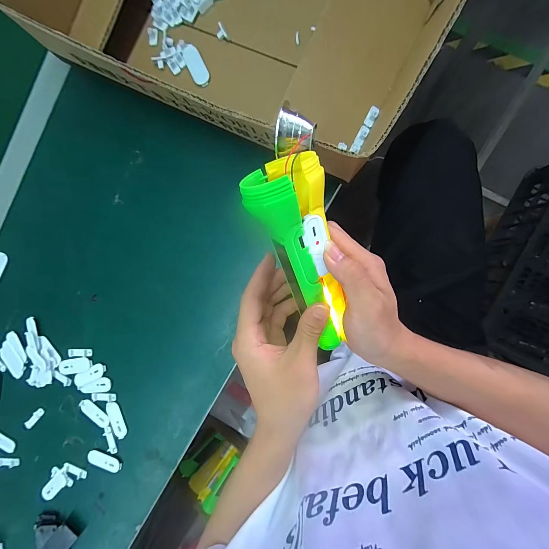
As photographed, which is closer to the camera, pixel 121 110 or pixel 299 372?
pixel 299 372

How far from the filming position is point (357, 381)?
0.939 feet

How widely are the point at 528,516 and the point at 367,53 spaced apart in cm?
39.1

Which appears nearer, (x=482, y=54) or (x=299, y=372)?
(x=299, y=372)

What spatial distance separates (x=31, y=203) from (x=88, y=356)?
0.22 metres

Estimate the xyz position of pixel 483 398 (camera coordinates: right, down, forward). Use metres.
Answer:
(0.178, 0.106, 0.232)

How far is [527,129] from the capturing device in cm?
96.4

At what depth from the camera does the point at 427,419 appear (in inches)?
8.61

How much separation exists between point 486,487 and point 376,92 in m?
0.35

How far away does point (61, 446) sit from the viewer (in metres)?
0.39

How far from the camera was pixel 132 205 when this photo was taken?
0.37 metres

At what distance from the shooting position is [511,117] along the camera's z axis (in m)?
0.86

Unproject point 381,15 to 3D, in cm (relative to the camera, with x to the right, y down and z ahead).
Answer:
(11.0, -26.8, 28.2)

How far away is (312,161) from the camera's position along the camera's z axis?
176mm

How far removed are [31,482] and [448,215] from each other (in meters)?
0.72

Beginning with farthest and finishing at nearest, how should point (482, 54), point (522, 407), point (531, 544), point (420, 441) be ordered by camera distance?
point (482, 54), point (522, 407), point (420, 441), point (531, 544)

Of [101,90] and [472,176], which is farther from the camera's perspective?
[472,176]

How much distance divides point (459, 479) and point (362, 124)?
316 mm

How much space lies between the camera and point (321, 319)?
210mm

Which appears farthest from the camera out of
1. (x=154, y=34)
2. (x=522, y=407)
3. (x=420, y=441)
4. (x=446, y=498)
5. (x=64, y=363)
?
(x=64, y=363)

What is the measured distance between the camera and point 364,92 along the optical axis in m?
0.29

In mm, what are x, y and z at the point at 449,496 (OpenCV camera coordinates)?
(109, 137, 169)

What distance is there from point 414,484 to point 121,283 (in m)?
0.39
